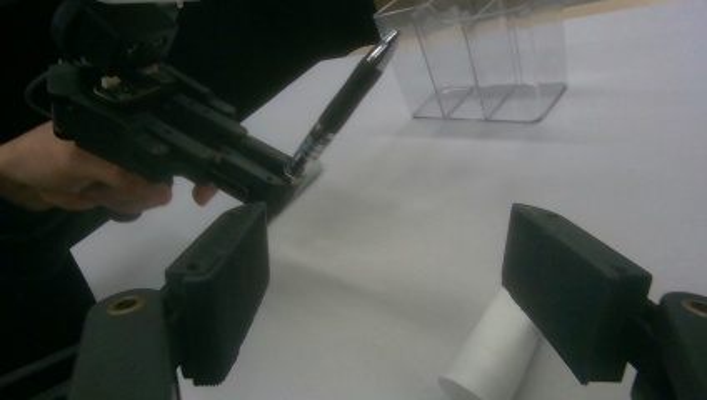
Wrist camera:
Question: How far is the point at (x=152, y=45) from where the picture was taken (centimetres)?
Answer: The point at (x=152, y=45) has a depth from the camera of 20.4 centimetres.

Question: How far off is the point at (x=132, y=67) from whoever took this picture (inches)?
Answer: The point at (x=132, y=67) has a depth from the camera of 7.9 inches.

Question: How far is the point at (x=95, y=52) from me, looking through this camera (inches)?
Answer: The estimated depth of the point at (x=95, y=52) from the camera is 7.1 inches.

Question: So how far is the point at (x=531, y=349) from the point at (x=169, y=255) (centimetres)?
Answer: In the real scene, the point at (x=531, y=349) and the point at (x=169, y=255) are separated by 32.4 centimetres, point to point.

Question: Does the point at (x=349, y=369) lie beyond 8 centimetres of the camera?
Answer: yep

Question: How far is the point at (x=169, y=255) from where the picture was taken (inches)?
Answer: From the lens, the point at (x=169, y=255) is about 13.8 inches away.

